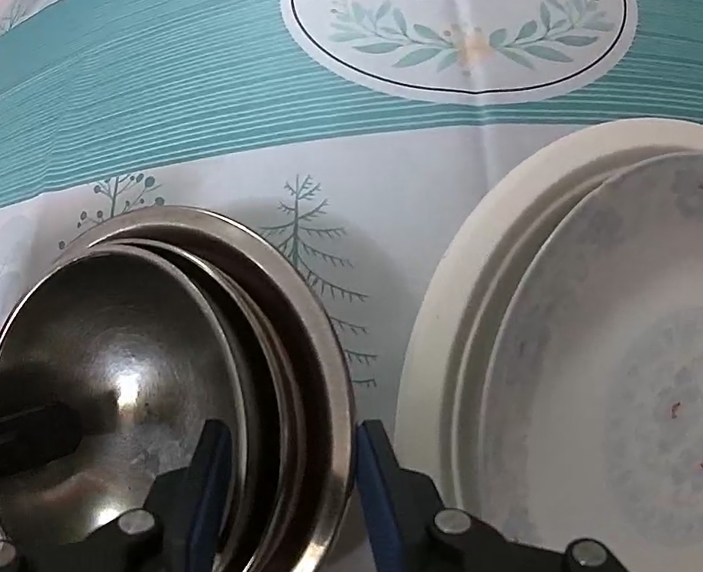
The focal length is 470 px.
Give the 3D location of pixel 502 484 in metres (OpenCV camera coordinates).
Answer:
(0.050, 0.063, 0.135)

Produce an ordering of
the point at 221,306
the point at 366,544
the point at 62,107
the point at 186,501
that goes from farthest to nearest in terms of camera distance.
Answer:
the point at 62,107 > the point at 366,544 > the point at 221,306 > the point at 186,501

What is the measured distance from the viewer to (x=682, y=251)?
13.5 centimetres

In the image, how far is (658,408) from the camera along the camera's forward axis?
12.9 cm

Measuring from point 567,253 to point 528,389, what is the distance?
0.144 feet

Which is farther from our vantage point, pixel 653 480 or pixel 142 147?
pixel 142 147

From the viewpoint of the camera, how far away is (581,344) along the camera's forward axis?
0.455ft

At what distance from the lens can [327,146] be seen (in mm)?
197

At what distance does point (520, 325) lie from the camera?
13.1 cm

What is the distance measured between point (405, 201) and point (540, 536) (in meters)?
0.133

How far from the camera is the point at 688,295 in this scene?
0.134 m

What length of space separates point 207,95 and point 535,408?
0.210 metres

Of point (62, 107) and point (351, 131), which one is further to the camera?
point (62, 107)

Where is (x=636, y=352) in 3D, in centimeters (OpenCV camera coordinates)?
(9.7, 2.0, 13.5)

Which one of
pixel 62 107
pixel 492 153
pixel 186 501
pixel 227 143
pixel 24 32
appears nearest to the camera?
pixel 186 501

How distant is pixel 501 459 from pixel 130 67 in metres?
0.289

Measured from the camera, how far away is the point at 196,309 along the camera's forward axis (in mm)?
123

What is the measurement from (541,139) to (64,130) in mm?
273

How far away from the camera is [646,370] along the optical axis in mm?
133

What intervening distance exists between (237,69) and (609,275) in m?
0.200

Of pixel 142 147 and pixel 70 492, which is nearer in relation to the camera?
pixel 70 492

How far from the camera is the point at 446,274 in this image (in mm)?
154

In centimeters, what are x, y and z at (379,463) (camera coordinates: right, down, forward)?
(0.7, 3.9, 9.9)
